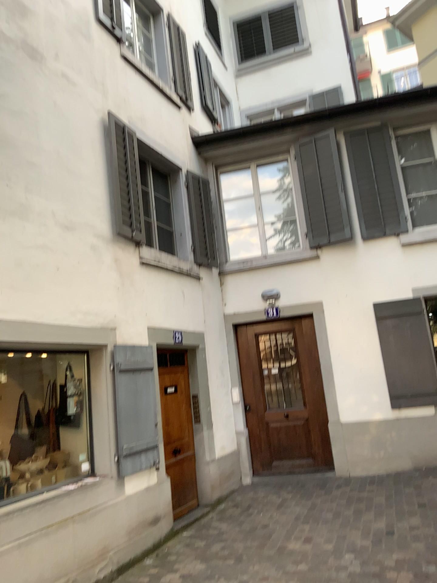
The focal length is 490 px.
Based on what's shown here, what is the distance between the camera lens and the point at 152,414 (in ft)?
16.2

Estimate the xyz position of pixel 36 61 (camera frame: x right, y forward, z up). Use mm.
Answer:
(-1645, 4371, 2053)

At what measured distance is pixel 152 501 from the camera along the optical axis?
4.85 meters

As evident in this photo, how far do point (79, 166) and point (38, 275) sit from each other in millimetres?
1342

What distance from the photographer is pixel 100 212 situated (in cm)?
492

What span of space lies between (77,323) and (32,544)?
1729 millimetres

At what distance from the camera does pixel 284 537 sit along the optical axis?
445 centimetres

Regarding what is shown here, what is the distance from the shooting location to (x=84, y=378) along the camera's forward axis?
15.2 feet

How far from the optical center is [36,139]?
4246 mm

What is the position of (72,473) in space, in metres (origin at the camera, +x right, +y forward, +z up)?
(-1.29, 4.29, -1.62)

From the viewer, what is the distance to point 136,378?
189 inches

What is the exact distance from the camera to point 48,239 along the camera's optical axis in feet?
13.6

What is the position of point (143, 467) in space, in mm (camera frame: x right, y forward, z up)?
(-746, 4770, -1736)

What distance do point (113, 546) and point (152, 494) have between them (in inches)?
27.3

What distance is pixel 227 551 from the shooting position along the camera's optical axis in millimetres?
4309
